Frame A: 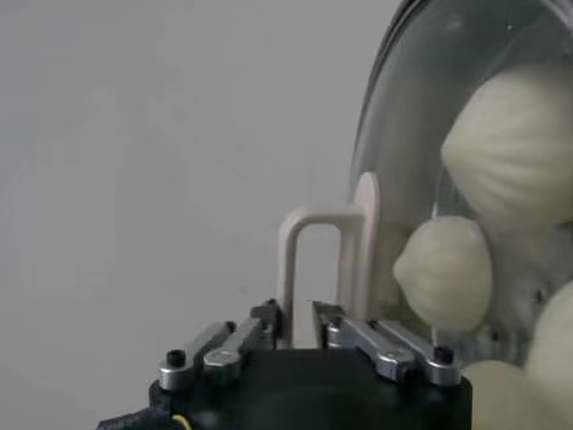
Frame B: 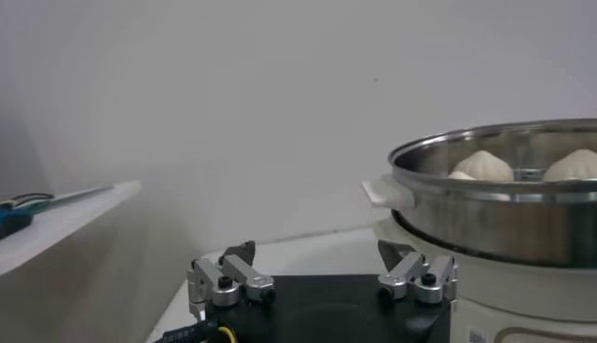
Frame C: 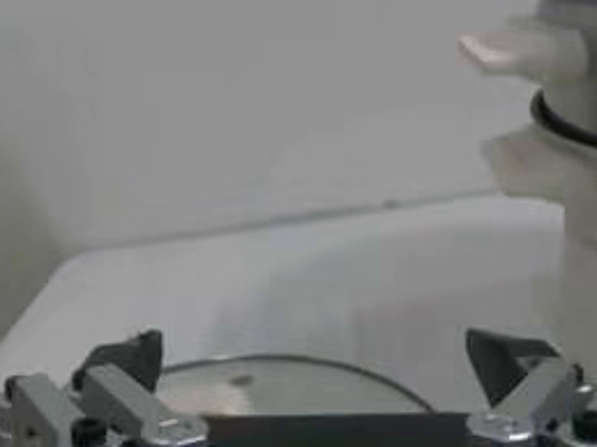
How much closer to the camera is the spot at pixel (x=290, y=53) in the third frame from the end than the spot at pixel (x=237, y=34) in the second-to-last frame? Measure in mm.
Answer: 108
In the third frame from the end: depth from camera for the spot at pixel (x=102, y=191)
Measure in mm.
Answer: 508
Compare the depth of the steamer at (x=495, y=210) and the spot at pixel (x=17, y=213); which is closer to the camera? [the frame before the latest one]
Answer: steamer at (x=495, y=210)
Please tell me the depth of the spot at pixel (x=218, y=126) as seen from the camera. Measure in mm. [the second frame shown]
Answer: 659
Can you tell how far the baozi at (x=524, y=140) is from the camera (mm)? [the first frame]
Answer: 202
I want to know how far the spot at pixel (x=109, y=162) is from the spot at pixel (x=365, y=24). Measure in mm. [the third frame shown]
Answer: 272
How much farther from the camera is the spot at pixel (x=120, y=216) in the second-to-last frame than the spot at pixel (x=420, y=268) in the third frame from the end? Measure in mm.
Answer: 435
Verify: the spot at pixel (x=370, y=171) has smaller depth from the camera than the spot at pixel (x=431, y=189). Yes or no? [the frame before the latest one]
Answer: no
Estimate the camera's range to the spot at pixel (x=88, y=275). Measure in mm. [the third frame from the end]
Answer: 518
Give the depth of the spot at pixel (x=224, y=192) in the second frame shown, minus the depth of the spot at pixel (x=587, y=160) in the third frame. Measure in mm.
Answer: 355
